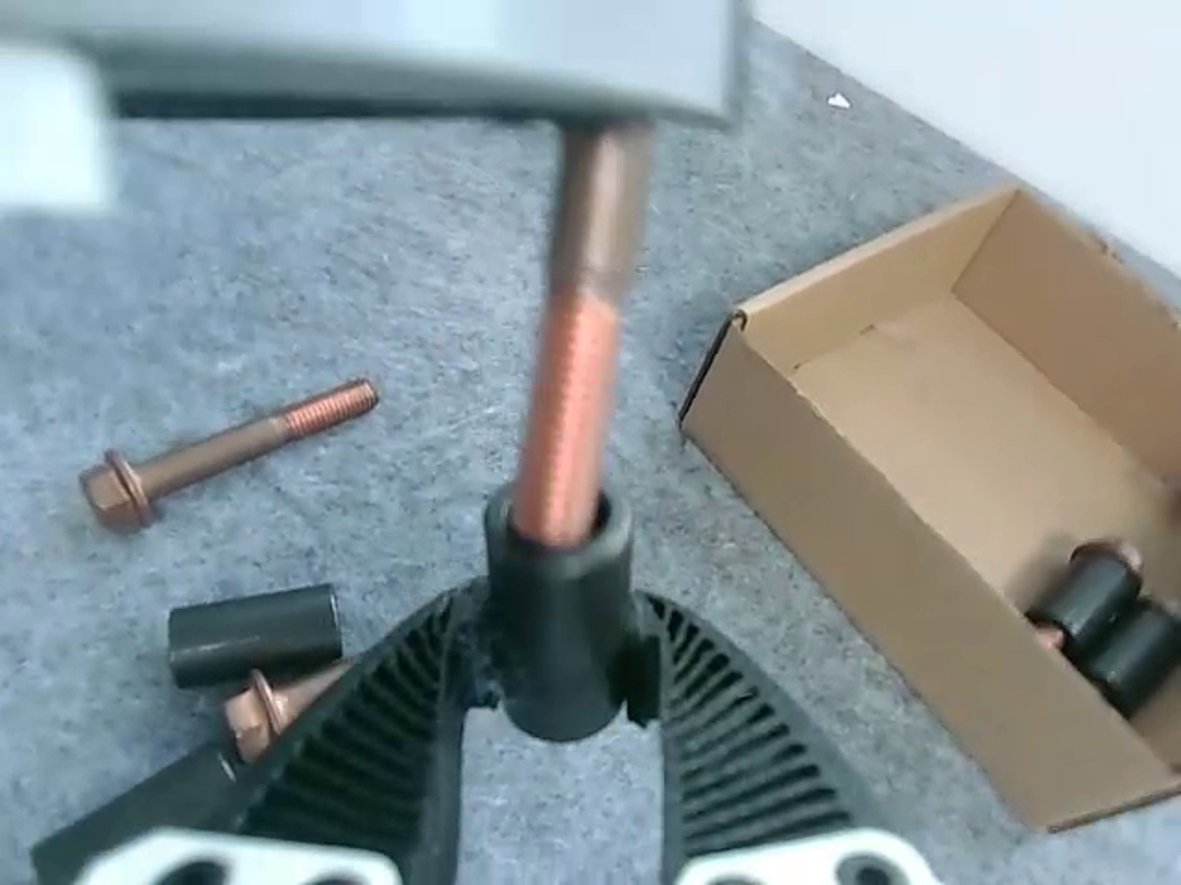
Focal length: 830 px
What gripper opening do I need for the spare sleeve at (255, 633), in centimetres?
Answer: 1.6 centimetres
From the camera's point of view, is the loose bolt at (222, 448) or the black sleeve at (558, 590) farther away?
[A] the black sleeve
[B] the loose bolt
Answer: [B]
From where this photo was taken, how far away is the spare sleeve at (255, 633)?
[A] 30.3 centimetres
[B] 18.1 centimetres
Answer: [B]
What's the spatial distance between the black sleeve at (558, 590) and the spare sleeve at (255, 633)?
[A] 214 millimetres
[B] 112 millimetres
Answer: [B]
